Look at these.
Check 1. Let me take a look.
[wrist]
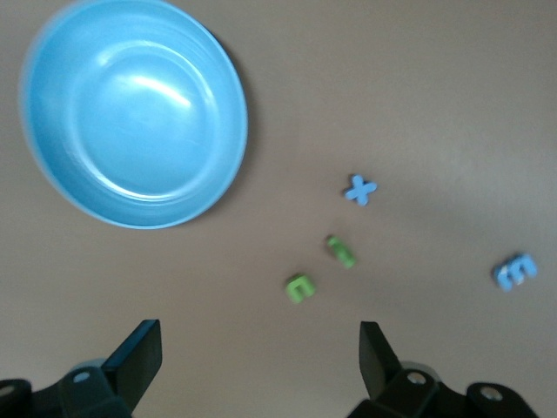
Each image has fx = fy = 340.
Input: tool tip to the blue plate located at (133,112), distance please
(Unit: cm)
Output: 24.8 cm.
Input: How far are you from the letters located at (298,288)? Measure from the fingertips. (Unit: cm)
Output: 19.5 cm.
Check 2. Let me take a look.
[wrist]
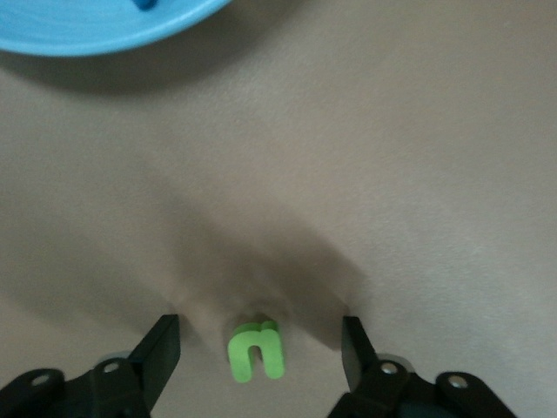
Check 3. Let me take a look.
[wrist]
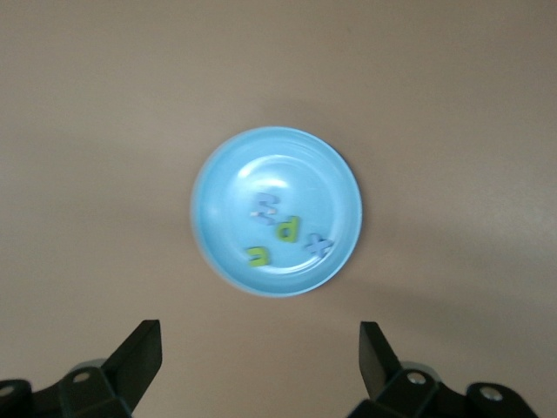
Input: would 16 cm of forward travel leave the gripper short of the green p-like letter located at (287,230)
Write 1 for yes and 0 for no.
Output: 1
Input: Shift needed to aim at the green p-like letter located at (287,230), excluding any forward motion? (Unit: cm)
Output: Right: 1.8 cm, up: 1.9 cm.
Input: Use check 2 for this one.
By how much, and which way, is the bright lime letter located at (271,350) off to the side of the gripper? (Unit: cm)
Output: Right: 0.6 cm.
